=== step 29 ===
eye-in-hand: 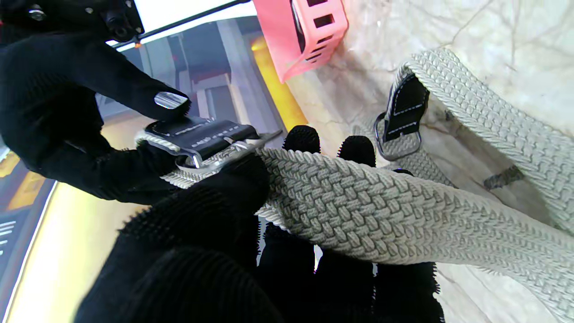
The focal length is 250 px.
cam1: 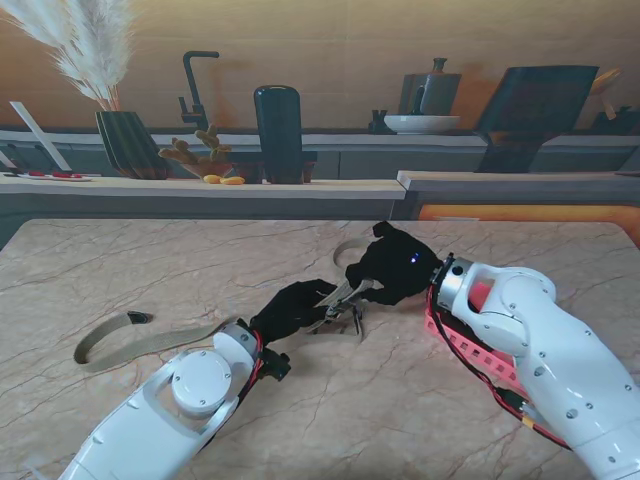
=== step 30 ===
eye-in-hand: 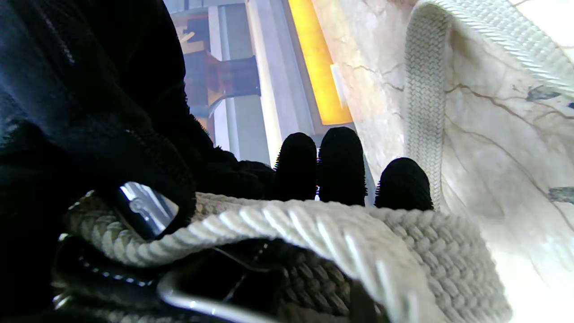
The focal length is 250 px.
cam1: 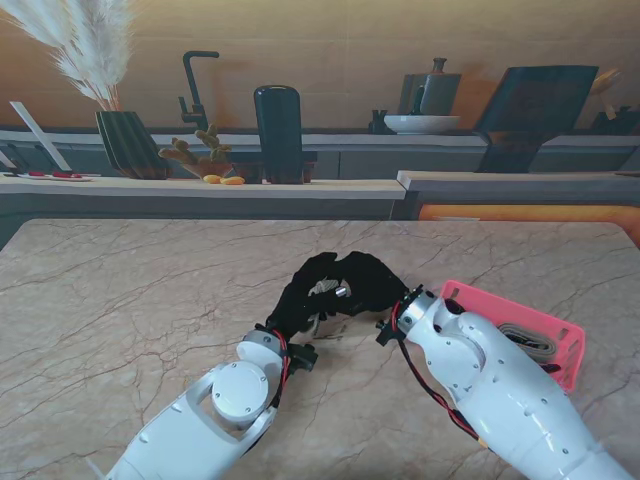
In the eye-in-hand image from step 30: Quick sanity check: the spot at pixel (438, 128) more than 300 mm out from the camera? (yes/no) No.
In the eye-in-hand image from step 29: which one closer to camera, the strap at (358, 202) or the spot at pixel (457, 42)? The strap at (358, 202).
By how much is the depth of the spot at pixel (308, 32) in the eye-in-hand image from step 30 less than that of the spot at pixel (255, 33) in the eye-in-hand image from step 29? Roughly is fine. 283 mm.
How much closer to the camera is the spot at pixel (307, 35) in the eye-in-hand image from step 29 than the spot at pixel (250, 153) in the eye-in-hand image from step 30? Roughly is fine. 198 mm.
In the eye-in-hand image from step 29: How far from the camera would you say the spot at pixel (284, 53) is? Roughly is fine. About 384 mm.
